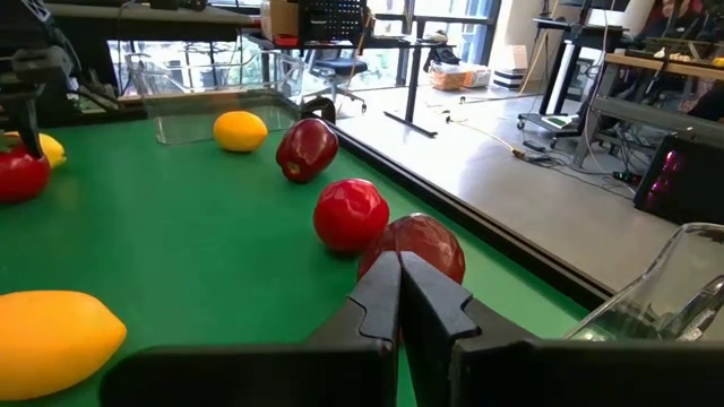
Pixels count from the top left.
Q1. Estimate depth: the green mat at (170, 215). Give it in cm.
A1. 37.9 centimeters

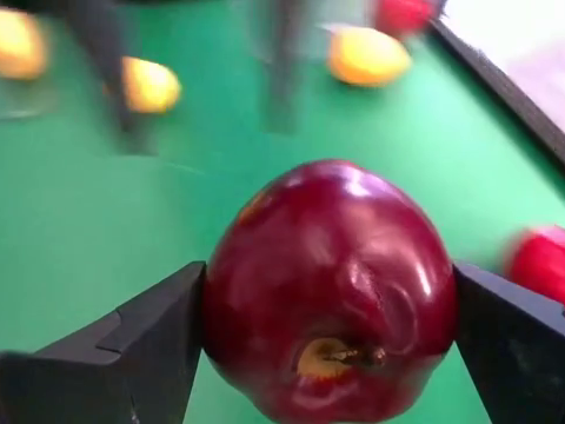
Q2. Estimate depth: the dark red apple at (328, 289). Give it in cm.
A2. 8.0 centimeters

